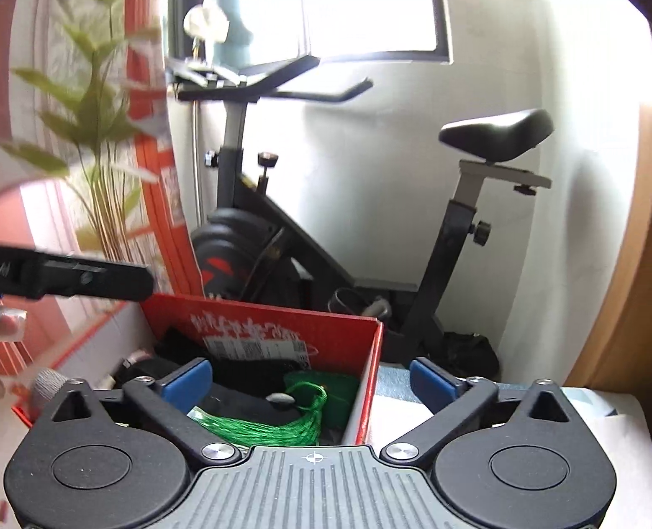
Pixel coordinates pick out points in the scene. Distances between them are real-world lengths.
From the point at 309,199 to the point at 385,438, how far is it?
89.8 cm

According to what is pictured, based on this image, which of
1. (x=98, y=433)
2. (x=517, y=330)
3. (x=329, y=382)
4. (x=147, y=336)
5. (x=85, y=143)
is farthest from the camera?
(x=517, y=330)

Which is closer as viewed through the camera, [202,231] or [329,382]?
[329,382]

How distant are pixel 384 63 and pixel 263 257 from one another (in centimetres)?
70.7

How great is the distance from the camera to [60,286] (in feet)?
0.475

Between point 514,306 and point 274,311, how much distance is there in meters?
0.947

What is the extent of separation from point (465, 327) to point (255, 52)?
1412mm

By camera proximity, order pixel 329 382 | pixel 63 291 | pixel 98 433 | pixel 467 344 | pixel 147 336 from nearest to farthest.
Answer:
pixel 98 433 < pixel 63 291 < pixel 329 382 < pixel 147 336 < pixel 467 344

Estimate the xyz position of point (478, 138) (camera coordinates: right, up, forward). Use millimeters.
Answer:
(311, 260, 550)

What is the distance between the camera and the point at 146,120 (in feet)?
1.975

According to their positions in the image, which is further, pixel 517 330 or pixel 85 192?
pixel 517 330

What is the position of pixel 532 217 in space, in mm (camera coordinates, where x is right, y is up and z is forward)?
(647, 158, 822)

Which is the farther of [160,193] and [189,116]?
[189,116]

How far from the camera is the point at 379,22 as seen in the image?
86.2 cm

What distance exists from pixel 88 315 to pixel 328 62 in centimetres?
103.7

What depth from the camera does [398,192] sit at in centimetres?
97.1

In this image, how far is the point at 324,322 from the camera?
301 mm

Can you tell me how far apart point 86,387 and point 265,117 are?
1120 millimetres

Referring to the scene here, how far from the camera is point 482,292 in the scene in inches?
38.61

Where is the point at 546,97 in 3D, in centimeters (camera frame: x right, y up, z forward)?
(63.5, 49.1, 63.7)

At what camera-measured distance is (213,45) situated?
1.126 meters

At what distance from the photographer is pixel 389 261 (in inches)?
42.11

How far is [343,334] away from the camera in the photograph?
11.81 inches
